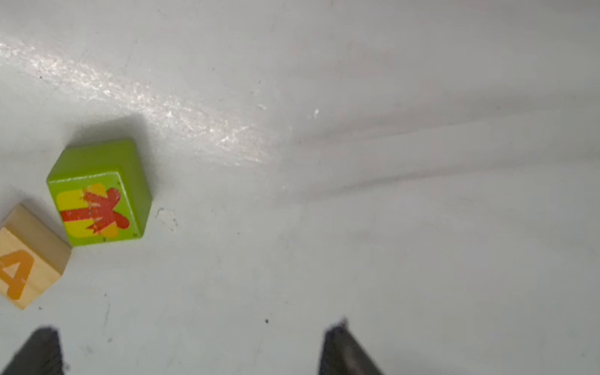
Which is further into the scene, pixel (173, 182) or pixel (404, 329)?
Pixel (404, 329) is farther.
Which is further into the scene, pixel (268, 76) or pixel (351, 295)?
Pixel (351, 295) is farther.
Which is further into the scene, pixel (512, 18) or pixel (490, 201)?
Pixel (490, 201) is farther.
